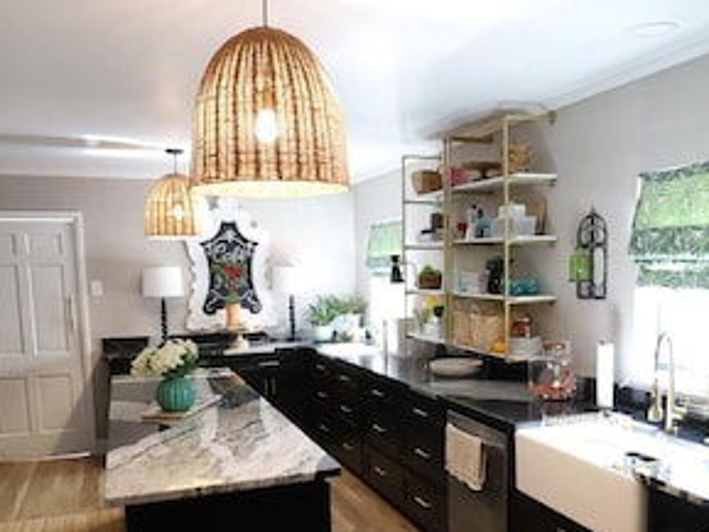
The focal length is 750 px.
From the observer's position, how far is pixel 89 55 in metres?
3.15

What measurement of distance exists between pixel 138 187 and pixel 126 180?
0.11 m

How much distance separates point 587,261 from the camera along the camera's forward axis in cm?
360

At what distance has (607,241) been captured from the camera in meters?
3.51

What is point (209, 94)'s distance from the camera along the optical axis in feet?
6.13

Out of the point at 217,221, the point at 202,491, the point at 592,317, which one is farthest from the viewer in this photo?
the point at 217,221

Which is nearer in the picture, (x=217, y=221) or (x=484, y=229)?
(x=484, y=229)

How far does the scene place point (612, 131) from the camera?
3495 millimetres

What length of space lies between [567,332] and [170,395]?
2020mm

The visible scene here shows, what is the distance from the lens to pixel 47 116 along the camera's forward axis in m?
4.29

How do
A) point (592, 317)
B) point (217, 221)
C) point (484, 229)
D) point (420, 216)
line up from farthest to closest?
point (217, 221) → point (420, 216) → point (484, 229) → point (592, 317)

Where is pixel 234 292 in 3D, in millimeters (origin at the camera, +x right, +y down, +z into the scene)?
(-1053, 267, 6812)

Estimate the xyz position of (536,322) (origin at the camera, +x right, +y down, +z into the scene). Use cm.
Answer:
(102, 32, 410)

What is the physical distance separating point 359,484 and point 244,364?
5.13 ft

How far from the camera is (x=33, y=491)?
5410 mm

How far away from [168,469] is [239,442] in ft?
1.36

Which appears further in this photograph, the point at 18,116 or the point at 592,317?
the point at 18,116

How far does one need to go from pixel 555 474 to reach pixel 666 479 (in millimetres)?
585

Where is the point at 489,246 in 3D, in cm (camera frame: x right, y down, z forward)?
(83, -11, 450)

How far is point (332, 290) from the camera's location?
23.3 feet

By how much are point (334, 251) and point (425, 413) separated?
327 cm

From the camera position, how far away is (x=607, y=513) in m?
2.41
